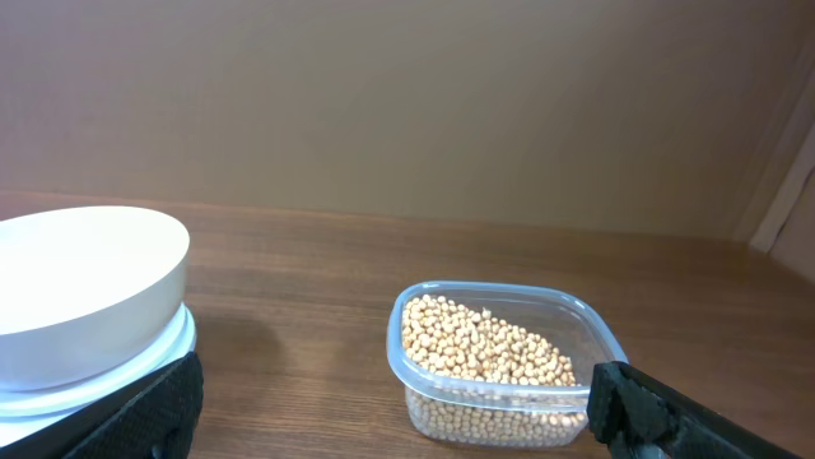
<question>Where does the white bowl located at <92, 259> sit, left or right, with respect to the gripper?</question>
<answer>left</answer>
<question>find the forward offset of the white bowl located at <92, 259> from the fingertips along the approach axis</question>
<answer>around 23.4 cm</answer>
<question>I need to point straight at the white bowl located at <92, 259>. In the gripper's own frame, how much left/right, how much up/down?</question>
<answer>left: 26.8 cm, down: 9.8 cm</answer>
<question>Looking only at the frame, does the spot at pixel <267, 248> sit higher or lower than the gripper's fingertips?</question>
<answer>higher</answer>
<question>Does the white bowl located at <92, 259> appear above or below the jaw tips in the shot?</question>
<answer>above</answer>
